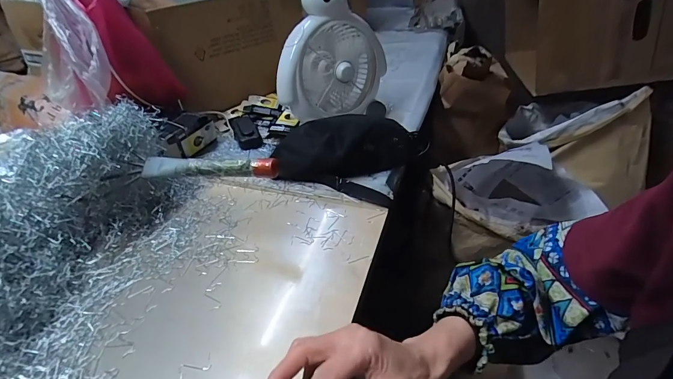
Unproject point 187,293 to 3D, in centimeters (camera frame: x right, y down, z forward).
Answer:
(-19.9, 13.9, 46.1)

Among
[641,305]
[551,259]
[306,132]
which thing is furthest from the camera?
[306,132]

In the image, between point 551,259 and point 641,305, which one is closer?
point 641,305

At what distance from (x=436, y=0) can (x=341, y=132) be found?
114.0cm

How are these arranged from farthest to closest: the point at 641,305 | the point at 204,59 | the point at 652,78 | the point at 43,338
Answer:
the point at 652,78 → the point at 204,59 → the point at 43,338 → the point at 641,305

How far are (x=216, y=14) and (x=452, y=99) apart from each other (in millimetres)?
630

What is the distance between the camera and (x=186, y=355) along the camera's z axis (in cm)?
39.5

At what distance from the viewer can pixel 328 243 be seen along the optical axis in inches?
20.30

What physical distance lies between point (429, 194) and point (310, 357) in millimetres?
523

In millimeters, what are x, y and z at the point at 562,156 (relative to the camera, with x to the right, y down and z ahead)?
(575, -85, 883)

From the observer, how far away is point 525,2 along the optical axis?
127.1 centimetres

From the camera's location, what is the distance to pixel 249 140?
0.722 metres

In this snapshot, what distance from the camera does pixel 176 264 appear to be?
504mm

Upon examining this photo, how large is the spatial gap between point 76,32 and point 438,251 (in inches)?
31.12

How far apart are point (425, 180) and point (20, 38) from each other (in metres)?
1.073

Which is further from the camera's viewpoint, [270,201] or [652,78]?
[652,78]

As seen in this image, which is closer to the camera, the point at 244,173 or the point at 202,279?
the point at 202,279

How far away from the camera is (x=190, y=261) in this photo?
0.505 m

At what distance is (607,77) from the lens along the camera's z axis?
33.24 inches

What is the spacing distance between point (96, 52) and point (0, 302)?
1.244 ft

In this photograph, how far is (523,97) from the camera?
1130 mm

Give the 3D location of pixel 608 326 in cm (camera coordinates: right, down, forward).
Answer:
(26.0, 13.0, 33.1)

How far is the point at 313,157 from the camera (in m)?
0.609
